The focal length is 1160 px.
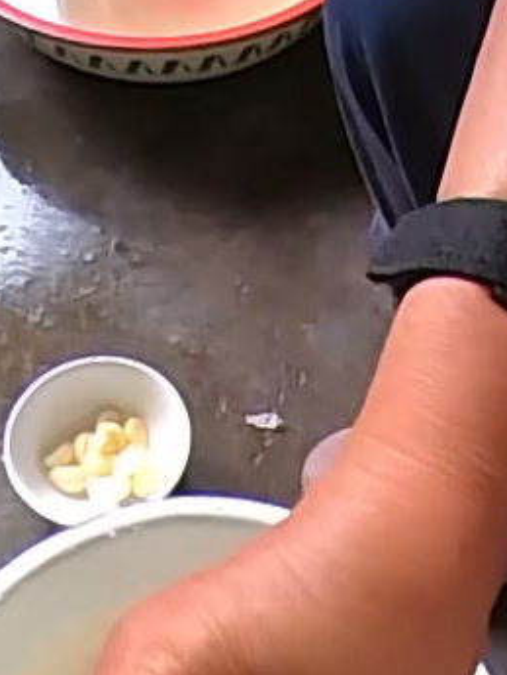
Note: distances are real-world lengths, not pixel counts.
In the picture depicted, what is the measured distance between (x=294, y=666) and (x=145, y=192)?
630 millimetres

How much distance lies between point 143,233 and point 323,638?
0.605m

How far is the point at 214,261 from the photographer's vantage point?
2.635ft

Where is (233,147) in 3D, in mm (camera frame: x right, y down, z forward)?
(-15, -141, 851)

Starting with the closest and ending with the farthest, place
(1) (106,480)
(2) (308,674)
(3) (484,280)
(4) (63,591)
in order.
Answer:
1. (2) (308,674)
2. (3) (484,280)
3. (4) (63,591)
4. (1) (106,480)

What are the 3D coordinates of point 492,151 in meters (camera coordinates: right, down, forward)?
(0.059, -0.046, 0.284)

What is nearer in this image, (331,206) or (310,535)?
(310,535)

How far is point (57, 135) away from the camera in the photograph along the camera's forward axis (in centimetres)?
86.2

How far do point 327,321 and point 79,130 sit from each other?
0.816ft

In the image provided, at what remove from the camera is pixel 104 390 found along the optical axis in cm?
71.3

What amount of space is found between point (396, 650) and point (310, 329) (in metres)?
0.543

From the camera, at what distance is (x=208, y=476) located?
0.721 m

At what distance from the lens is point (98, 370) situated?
0.706 meters

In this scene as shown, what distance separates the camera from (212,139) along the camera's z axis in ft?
2.795

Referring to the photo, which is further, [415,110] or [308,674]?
[415,110]

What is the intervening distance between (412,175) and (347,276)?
392mm

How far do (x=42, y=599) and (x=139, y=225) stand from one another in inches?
11.88

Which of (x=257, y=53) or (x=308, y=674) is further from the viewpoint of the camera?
(x=257, y=53)

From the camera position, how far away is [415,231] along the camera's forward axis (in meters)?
0.286

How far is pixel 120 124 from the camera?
0.860 metres

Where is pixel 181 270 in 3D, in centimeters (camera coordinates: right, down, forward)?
(-5.0, -4.6, 79.9)

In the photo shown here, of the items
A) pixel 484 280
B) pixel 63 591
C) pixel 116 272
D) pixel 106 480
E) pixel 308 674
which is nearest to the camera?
pixel 308 674

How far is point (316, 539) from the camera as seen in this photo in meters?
0.246
